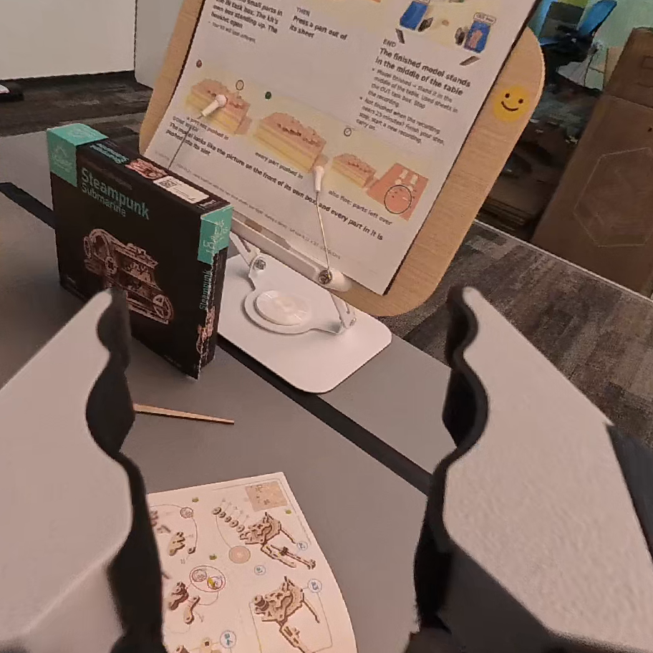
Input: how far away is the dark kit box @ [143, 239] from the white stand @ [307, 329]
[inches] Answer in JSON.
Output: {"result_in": 8.4}
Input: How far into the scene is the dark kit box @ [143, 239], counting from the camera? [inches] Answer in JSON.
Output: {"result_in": 19.1}
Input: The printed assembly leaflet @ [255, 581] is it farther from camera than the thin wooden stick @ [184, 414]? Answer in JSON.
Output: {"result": false}
